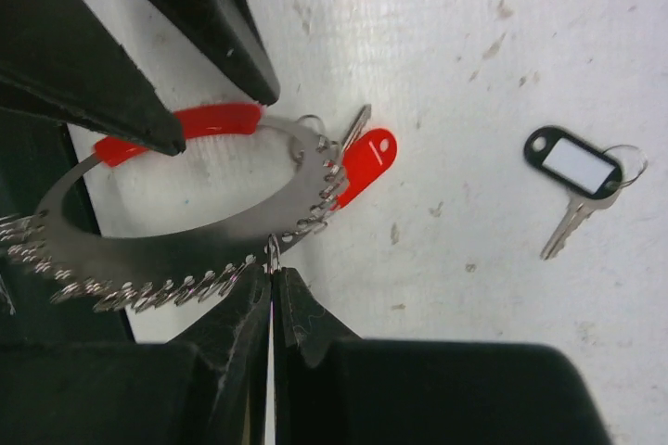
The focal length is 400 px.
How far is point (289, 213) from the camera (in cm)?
15.3
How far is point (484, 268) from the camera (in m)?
0.21
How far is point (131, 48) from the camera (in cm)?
19.4
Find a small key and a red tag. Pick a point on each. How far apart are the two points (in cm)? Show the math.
Small key: pixel (581, 208), depth ~ 20.0 cm
Red tag: pixel (370, 155), depth ~ 19.6 cm
Difference in the image plane ~ 11.0 cm
Depth difference = 20.0 - 19.6 = 0.4 cm
Total distance = sqrt(difference in the image plane**2 + depth difference**2) = sqrt(11.0**2 + 0.4**2) = 11.0 cm
